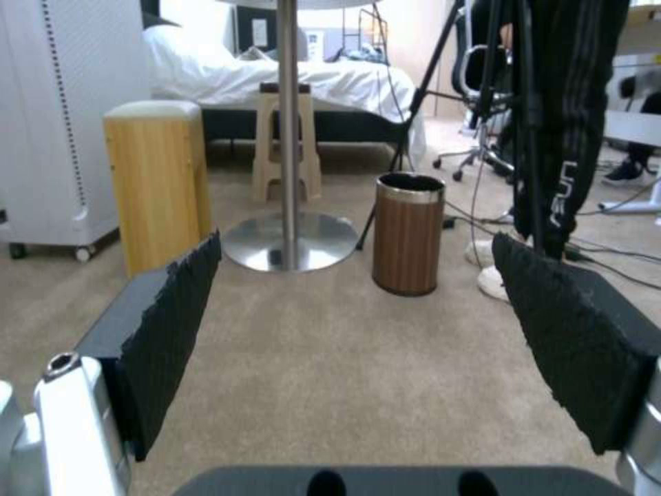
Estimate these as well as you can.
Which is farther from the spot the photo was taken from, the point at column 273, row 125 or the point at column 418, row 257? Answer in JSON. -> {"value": "point at column 273, row 125"}
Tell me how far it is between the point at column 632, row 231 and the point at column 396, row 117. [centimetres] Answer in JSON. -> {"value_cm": 130.8}
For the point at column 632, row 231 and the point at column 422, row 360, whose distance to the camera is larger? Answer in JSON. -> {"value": "point at column 632, row 231"}
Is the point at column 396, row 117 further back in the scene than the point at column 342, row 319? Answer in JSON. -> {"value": true}
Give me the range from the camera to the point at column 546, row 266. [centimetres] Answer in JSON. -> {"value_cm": 9.6}
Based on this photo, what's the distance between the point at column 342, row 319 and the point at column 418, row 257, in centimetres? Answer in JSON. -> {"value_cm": 28.1}
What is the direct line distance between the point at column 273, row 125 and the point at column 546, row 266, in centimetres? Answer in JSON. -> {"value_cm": 196.0}
